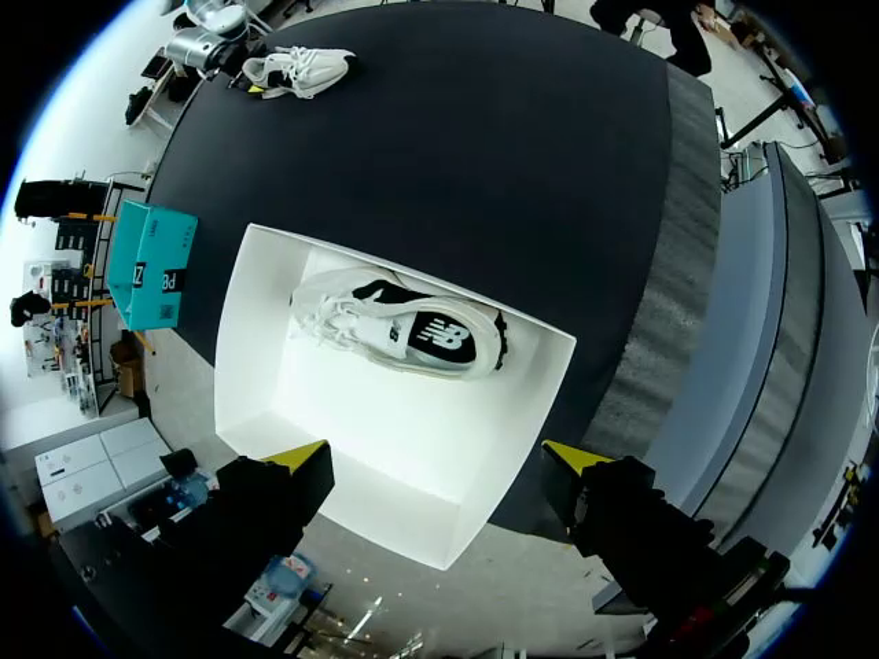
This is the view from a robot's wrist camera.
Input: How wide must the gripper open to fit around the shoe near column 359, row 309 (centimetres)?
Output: around 8.7 centimetres
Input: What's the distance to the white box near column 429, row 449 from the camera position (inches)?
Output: around 15.8 inches
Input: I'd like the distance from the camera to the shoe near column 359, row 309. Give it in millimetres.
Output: around 316 millimetres
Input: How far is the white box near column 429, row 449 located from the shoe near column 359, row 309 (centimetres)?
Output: around 22.5 centimetres
